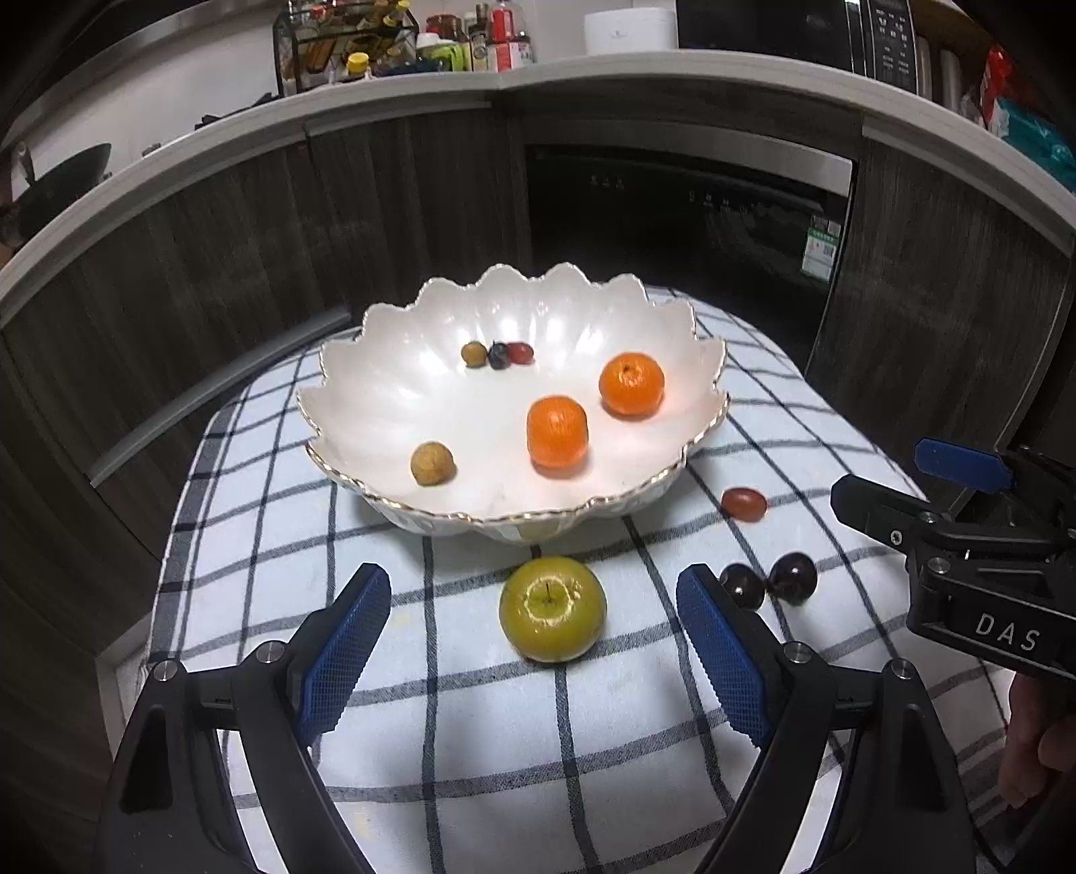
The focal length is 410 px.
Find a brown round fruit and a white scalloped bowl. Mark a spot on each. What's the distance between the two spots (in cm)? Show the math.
Brown round fruit: pixel (431, 462), depth ≈ 24.5 cm
White scalloped bowl: pixel (397, 386), depth ≈ 31.7 cm
Offset in the image plane ≈ 7.7 cm
Depth offset = 31.7 - 24.5 = 7.2 cm
Total distance = sqrt(offset in the image plane^2 + depth offset^2) = sqrt(7.7^2 + 7.2^2) = 10.5 cm
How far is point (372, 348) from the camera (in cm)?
31.1
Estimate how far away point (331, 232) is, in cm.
54.1
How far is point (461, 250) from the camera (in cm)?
73.6
